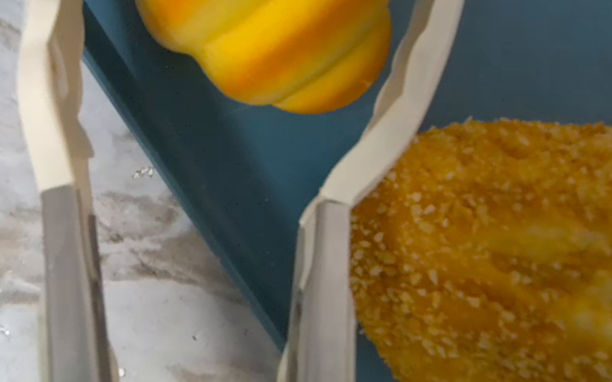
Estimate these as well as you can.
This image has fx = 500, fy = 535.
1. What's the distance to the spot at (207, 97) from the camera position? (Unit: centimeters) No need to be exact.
15 cm.
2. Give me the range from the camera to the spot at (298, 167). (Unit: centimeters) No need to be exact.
16 cm.
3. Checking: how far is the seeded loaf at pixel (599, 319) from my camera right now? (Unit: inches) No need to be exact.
5 in.
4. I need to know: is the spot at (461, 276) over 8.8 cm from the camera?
Yes.
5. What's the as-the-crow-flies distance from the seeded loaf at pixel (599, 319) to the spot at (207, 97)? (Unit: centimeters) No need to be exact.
11 cm.
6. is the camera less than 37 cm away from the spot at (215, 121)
Yes.
